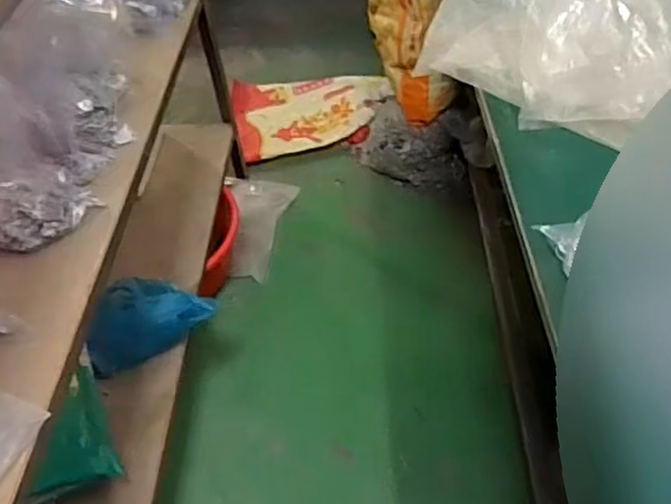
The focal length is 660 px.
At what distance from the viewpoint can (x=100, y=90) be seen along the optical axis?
1097 millimetres

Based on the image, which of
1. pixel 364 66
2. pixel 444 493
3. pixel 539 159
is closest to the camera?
pixel 539 159

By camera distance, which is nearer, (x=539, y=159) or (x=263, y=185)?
(x=539, y=159)

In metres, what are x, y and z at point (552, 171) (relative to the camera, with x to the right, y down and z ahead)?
(0.268, -0.099, 0.812)

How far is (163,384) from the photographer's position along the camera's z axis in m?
1.215

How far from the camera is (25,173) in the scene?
0.998m

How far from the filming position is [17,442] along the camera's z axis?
0.700 metres

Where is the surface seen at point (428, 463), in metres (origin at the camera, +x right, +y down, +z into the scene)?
(0.184, 0.417, 1.296)

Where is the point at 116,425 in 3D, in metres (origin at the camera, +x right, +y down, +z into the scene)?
(-0.385, 0.306, 1.155)

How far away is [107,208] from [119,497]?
47.3cm

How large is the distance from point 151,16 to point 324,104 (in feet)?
2.558

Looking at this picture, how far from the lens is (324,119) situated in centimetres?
203.3

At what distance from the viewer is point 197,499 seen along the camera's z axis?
4.231ft

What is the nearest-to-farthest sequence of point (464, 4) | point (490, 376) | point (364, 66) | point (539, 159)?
point (539, 159) → point (464, 4) → point (490, 376) → point (364, 66)

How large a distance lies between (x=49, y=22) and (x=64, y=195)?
307 millimetres

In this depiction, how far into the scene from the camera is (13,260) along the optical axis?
0.941 metres

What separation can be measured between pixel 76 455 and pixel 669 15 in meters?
1.095

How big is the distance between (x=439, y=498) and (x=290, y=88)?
4.836ft

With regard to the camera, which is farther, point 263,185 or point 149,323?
point 263,185

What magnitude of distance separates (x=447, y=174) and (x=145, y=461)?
1.133 metres

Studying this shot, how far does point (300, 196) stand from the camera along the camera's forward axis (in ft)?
6.076

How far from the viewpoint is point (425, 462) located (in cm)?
130.0

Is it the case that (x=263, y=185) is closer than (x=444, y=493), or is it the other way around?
(x=444, y=493)
